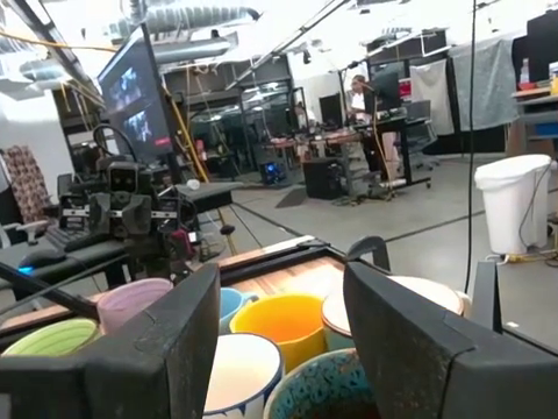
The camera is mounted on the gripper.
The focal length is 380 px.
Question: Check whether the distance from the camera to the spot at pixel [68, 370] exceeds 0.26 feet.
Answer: nope

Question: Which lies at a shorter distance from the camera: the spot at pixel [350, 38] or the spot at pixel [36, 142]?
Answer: the spot at pixel [36, 142]

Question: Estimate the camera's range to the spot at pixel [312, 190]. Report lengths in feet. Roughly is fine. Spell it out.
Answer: seventeen feet

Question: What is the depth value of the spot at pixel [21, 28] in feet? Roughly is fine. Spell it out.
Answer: twelve feet

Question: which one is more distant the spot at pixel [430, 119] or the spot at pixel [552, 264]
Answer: the spot at pixel [430, 119]

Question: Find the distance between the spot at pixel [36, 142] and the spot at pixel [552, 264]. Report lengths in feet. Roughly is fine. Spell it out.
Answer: seventeen feet

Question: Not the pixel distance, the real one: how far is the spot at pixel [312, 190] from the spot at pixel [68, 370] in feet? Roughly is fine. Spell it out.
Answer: seventeen feet

